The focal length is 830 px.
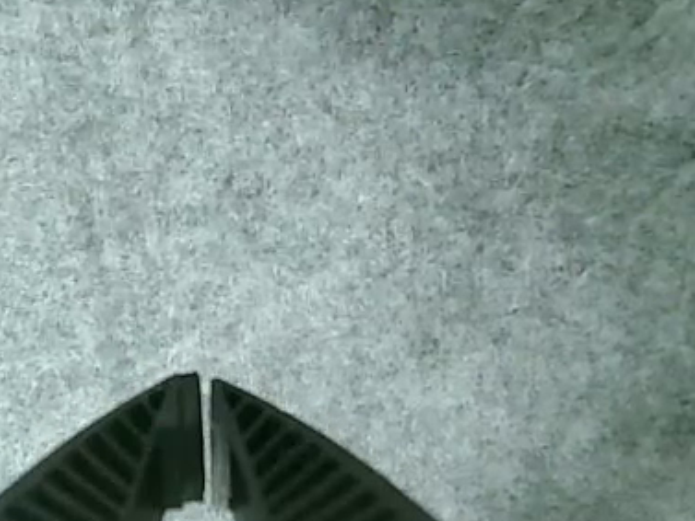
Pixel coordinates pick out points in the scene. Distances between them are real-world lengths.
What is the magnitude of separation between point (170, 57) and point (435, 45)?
6.6cm

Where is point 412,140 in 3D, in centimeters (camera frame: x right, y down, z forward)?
(1.6, -3.1, 21.7)

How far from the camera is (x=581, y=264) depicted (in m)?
0.231

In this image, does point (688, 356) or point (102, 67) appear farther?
point (688, 356)

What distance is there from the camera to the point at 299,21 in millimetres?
205

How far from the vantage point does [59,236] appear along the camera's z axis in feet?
0.706

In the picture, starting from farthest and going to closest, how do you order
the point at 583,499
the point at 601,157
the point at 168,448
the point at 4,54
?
the point at 583,499 > the point at 601,157 > the point at 4,54 > the point at 168,448

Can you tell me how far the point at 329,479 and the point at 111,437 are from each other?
0.031 meters

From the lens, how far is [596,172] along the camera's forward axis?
8.83 inches

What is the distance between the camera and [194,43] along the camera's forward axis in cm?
20.4

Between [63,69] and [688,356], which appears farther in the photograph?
[688,356]

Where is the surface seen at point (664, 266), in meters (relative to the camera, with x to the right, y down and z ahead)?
(0.084, 0.001, 0.234)

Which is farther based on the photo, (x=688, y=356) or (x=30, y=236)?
(x=688, y=356)

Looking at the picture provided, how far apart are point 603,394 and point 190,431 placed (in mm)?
157

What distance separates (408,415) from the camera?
9.45 inches

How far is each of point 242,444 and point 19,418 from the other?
0.143 m

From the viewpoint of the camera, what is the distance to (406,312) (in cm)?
23.1

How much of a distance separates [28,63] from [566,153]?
139 mm

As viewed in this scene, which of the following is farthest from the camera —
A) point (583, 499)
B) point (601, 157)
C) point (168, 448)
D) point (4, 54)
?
point (583, 499)

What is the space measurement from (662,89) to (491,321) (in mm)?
73

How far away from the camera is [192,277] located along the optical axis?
0.222 meters

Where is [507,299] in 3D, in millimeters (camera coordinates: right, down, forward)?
(43, 10, 233)

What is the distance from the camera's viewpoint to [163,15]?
0.659ft
